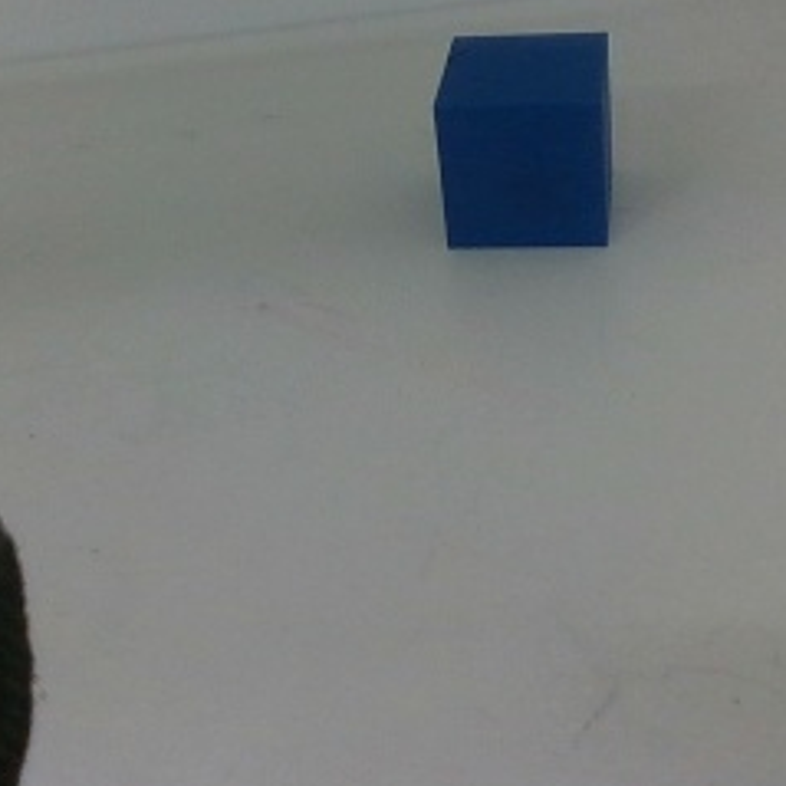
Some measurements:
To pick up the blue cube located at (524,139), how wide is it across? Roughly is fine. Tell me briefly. I'd say 50 mm.
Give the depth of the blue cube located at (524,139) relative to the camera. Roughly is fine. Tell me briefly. The camera is 432 mm from the blue cube located at (524,139).
